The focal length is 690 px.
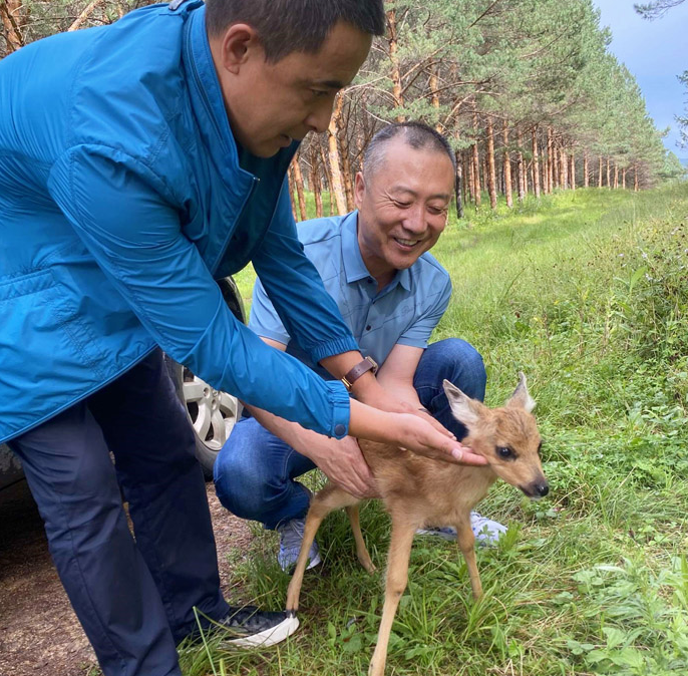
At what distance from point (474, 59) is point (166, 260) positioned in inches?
727

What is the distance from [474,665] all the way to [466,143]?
19.4 m

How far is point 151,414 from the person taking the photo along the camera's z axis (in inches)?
100

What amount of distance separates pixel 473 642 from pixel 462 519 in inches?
17.5

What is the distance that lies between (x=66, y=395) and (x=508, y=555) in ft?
6.31

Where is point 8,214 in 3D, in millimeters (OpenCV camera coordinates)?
(-967, -357, 1990)

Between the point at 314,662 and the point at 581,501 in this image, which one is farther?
the point at 581,501

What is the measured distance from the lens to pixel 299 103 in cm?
176

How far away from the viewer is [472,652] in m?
2.48

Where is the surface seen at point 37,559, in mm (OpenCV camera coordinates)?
(-1641, 1184, 3654)

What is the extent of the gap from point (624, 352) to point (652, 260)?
4.07ft

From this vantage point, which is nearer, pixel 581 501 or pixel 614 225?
pixel 581 501

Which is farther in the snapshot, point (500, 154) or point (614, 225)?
point (500, 154)

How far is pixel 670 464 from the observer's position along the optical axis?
12.0ft

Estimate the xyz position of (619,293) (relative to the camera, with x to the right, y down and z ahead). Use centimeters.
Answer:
(221, -36, 566)

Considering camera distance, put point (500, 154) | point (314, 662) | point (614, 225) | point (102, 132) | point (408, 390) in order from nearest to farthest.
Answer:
point (102, 132), point (314, 662), point (408, 390), point (614, 225), point (500, 154)

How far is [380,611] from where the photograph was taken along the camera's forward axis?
283cm

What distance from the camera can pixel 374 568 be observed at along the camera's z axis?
3.12 m

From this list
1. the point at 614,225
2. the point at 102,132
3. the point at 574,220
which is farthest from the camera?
the point at 574,220

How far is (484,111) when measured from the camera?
24.1m

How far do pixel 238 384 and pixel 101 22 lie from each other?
12.9 m

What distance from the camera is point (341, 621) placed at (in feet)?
9.19

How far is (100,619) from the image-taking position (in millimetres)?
2145
